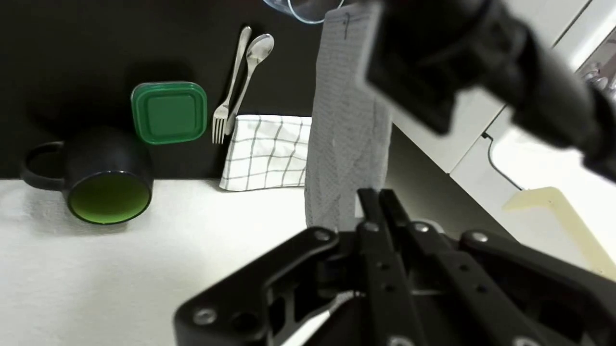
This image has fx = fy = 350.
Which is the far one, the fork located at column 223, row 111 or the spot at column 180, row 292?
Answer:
The fork located at column 223, row 111
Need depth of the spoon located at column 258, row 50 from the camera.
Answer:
48.0cm
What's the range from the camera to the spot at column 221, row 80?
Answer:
49.5cm
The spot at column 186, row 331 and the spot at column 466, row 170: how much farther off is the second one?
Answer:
60.3cm
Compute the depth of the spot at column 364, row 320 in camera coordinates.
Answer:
8.2cm
